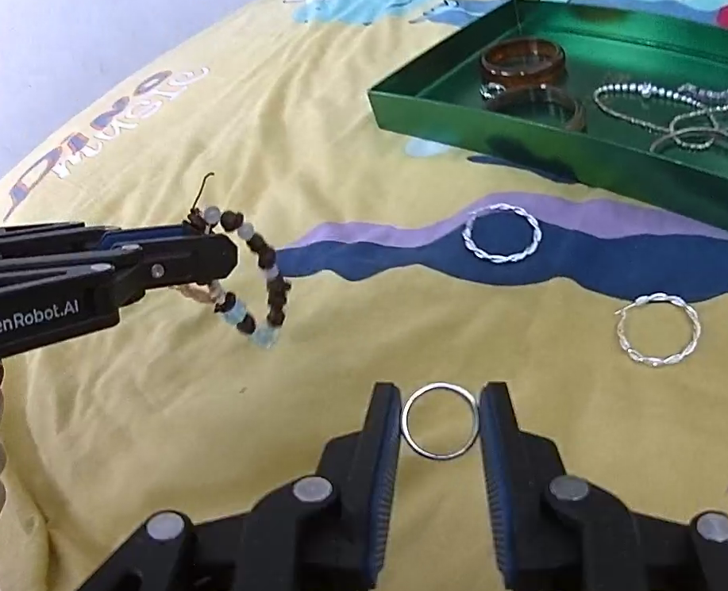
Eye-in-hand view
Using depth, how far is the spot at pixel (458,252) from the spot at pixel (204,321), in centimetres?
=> The spot at pixel (204,321) lies at a distance from the spot at pixel (458,252) of about 15.9 cm.
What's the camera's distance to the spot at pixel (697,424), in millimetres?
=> Measured from the camera, the spot at pixel (697,424) is 150 mm away.
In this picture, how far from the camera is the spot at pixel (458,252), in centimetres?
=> Along the camera's viewing axis, the spot at pixel (458,252) is 25.1 cm out.
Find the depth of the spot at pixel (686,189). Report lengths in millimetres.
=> From the lens, the spot at pixel (686,189) is about 206 mm away.
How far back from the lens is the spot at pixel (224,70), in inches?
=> The z-distance from the camera to the spot at pixel (224,70) is 25.1 in.
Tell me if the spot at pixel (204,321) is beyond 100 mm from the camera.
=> Yes.
